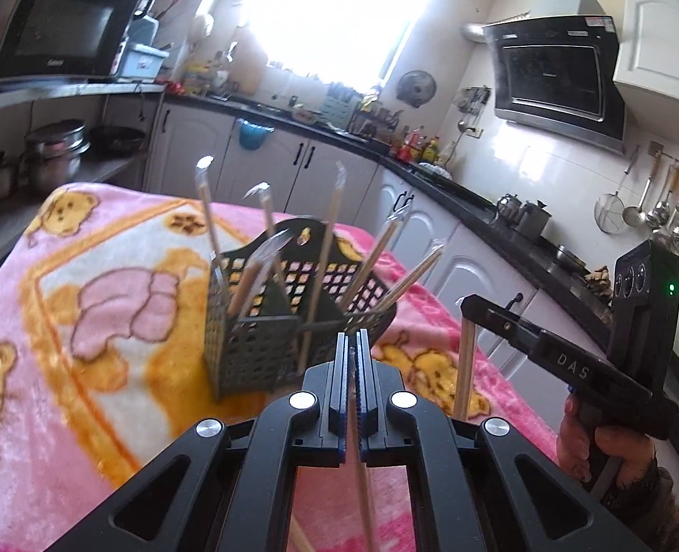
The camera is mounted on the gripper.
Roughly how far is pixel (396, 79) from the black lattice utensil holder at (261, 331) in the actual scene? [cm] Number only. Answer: 220.3
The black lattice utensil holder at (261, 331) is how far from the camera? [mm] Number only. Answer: 227
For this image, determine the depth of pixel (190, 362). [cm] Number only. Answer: 27.5
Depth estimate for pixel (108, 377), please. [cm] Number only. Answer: 20.9
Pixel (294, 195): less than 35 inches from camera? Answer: no
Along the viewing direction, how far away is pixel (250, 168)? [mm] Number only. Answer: 1459
